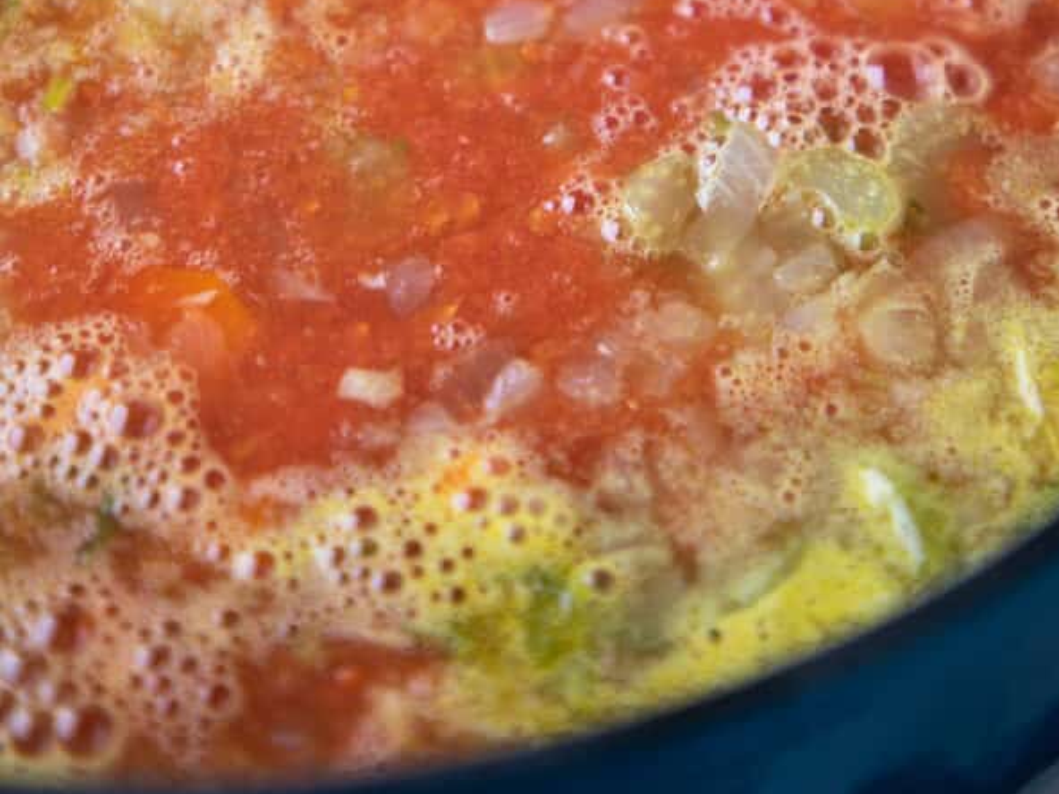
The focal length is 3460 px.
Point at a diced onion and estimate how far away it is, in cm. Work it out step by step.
Position in the image: (734, 195)
Edge pixels: (707, 270), (755, 131)
Apparent size = sqrt((755 - 707)**2 + (270 - 131)**2) = 147 px
Physical size ~ 1.7 cm
Depth = focal length * physical size / apparent size = 3460 * 1.7 / 147 = 40.0 cm
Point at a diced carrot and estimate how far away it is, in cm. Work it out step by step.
Position in the image: (192, 303)
Edge pixels: (129, 285), (254, 324)
Apparent size = sqrt((254 - 129)**2 + (324 - 285)**2) = 131 px
Physical size ~ 1.5 cm
Depth = focal length * physical size / apparent size = 3460 * 1.5 / 131 = 39.6 cm
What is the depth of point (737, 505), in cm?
37.2
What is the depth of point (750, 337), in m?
0.386
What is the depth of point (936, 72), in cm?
41.4
